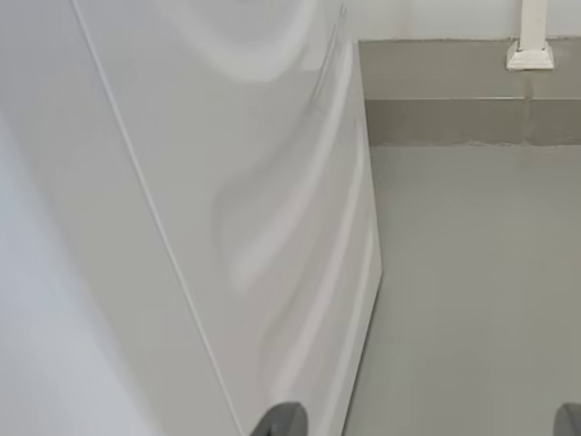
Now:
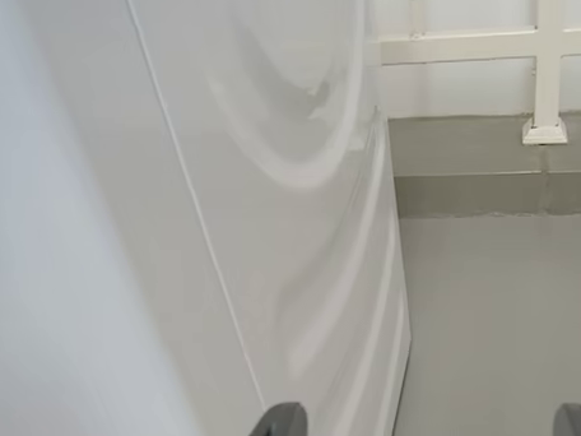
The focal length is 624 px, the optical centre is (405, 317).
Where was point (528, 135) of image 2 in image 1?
[512, 59]
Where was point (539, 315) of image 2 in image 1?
[516, 248]
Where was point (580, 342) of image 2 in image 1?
[557, 276]
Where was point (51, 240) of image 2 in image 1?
out of view
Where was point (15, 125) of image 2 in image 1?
out of view
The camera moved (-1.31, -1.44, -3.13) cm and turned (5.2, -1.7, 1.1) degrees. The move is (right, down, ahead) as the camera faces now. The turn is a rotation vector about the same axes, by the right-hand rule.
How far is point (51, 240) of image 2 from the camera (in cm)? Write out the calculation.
In image 1: out of view, so can't triangulate
Depth by eye ≈ 18.8 cm
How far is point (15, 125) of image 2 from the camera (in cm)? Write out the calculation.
In image 1: out of view, so can't triangulate
Depth by eye ≈ 16.5 cm
